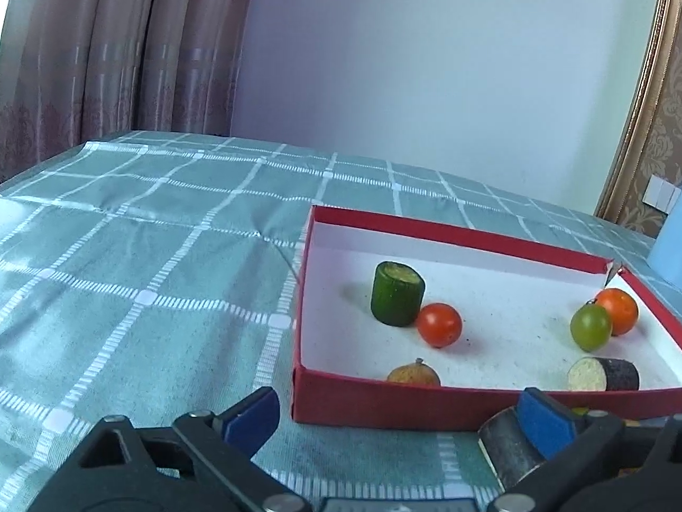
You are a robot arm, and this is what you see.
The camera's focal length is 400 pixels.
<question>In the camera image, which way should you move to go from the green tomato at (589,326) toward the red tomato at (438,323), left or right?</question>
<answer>Left</answer>
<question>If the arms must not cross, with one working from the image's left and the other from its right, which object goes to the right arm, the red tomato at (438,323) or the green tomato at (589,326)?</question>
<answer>The green tomato</answer>
